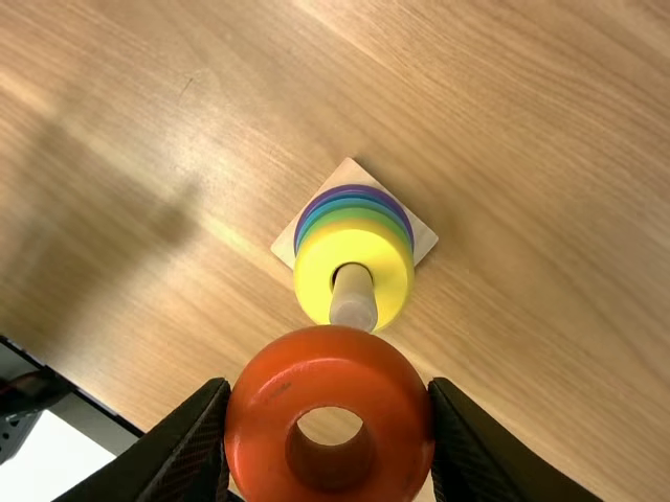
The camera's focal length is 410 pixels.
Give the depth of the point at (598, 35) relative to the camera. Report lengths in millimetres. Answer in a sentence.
The camera is 263 mm from the point at (598, 35).
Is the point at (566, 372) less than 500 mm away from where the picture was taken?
yep
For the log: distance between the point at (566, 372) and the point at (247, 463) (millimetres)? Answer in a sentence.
It's about 302 mm.
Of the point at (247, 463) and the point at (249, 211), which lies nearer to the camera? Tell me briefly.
Should be the point at (247, 463).
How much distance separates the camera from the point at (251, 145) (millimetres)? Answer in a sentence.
Its depth is about 292 mm.
